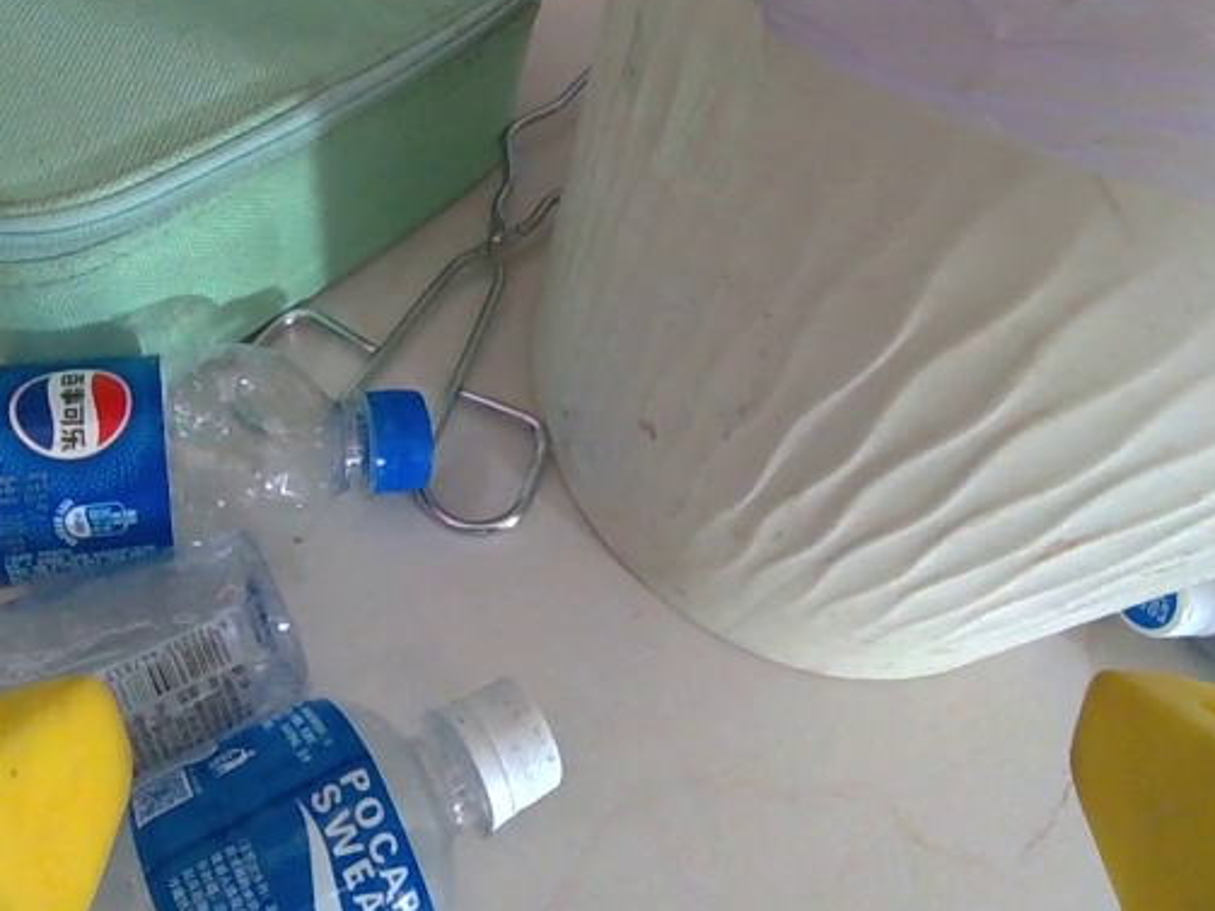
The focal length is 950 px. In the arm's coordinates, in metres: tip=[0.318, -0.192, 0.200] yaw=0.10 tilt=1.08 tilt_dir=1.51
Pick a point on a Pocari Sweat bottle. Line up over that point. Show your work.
Pocari Sweat bottle: at (327, 834)
Going straight down, the gripper lands at: (432, 883)
Error right in the image ≈ -0.022 m
Error up in the image ≈ 0.007 m
Image right, in the arm's axes = (cos(yaw), sin(yaw)) = (cos(0.10), sin(0.10)) = (0.995, 0.100)
Image up, in the arm's axes = (-sin(yaw), cos(yaw)) = (-0.100, 0.995)
Move = error right × image right + error up × image up = -0.022 × (0.995, 0.100) + 0.007 × (-0.100, 0.995) = (-0.023, 0.005) m
Target = tip + move = (0.318, -0.192) + (-0.023, 0.005) = (0.295, -0.187) m
Distance to move = √((-0.023)² + 0.005²) = 0.024 m
Lined up before moving (within 0.02 m)? 0.024 ≥ 0.02, so no
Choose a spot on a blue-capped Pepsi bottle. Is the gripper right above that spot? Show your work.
Blue-capped Pepsi bottle: at (76, 472)
Going straight down, the gripper lands at: (432, 883)
Error right in the image ≈ -0.091 m
Error up in the image ≈ 0.084 m
Image right, in the arm's axes = (cos(yaw), sin(yaw)) = (cos(0.10), sin(0.10)) = (0.995, 0.100)
Image up, in the arm's axes = (-sin(yaw), cos(yaw)) = (-0.100, 0.995)
Move = error right × image right + error up × image up = -0.091 × (0.995, 0.100) + 0.084 × (-0.100, 0.995) = (-0.099, 0.074) m
Target = tip + move = (0.318, -0.192) + (-0.099, 0.074) = (0.219, -0.118) m
Distance to move = √((-0.099)² + 0.074²) = 0.124 m
Lined up (within 0.02 m)? 0.124 ≥ 0.02, so no
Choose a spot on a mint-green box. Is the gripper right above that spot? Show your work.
Mint-green box: at (124, 35)
Going straight down, the gripper lands at: (432, 883)
Error right in the image ≈ -0.102 m
Error up in the image ≈ 0.192 m
Image right, in the arm's axes = (cos(yaw), sin(yaw)) = (cos(0.10), sin(0.10)) = (0.995, 0.100)
Image up, in the arm's axes = (-sin(yaw), cos(yaw)) = (-0.100, 0.995)
Move = error right × image right + error up × image up = -0.102 × (0.995, 0.100) + 0.192 × (-0.100, 0.995) = (-0.121, 0.181) m
Target = tip + move = (0.318, -0.192) + (-0.121, 0.181) = (0.197, -0.011) m
Distance to move = √((-0.121)² + 0.181²) = 0.218 m
Lined up (within 0.02 m)? 0.218 ≥ 0.02, so no
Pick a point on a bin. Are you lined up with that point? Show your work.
Bin: at (894, 399)
Going straight down, the gripper lands at: (432, 883)
Error right in the image ≈ 0.070 m
Error up in the image ≈ 0.072 m
Image right, in the arm's axes = (cos(yaw), sin(yaw)) = (cos(0.10), sin(0.10)) = (0.995, 0.100)
Image up, in the arm's axes = (-sin(yaw), cos(yaw)) = (-0.100, 0.995)
Move = error right × image right + error up × image up = 0.070 × (0.995, 0.100) + 0.072 × (-0.100, 0.995) = (0.062, 0.079) m
Target = tip + move = (0.318, -0.192) + (0.062, 0.079) = (0.380, -0.113) m
Distance to move = √(0.062² + 0.079²) = 0.100 m
Lined up (within 0.02 m)? 0.100 ≥ 0.02, so no
